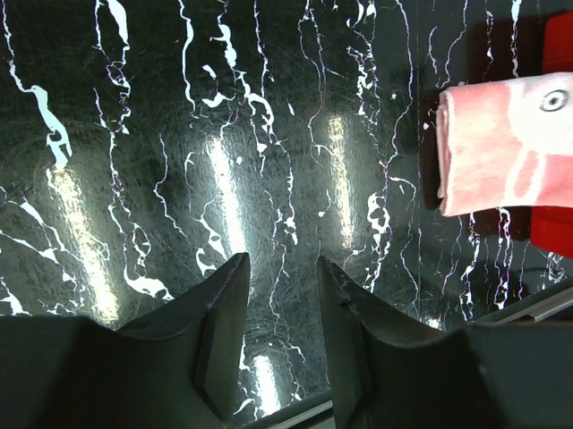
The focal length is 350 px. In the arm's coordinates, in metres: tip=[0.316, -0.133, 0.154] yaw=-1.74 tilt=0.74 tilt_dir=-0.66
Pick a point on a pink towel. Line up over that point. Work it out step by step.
Pink towel: at (504, 131)
Going straight down, the gripper lands at: (213, 204)
Error right in the image ~ 0.268 m
Error up in the image ~ 0.061 m
Image right, in the arm's axes = (cos(yaw), sin(yaw)) = (cos(-1.74), sin(-1.74)) = (-0.168, -0.986)
Image up, in the arm's axes = (-sin(yaw), cos(yaw)) = (0.986, -0.168)
Move = error right * image right + error up * image up = 0.268 * (-0.168, -0.986) + 0.061 * (0.986, -0.168) = (0.015, -0.274) m
Goal = tip + move = (0.316, -0.133) + (0.015, -0.274) = (0.331, -0.407) m
Length of the move = sqrt(0.015**2 + (-0.274)**2) = 0.274 m
Lined up to begin with (within 0.02 m)? 0.274 >= 0.02, so no
